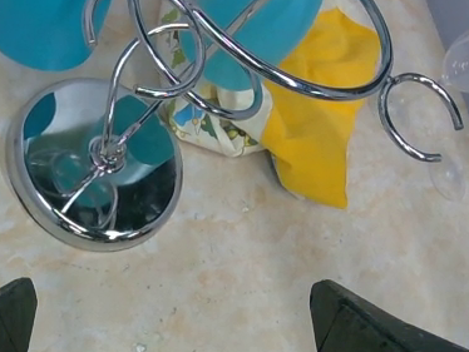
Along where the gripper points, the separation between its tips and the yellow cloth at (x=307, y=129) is 288 millimetres.
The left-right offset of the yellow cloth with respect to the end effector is 125 millimetres right.
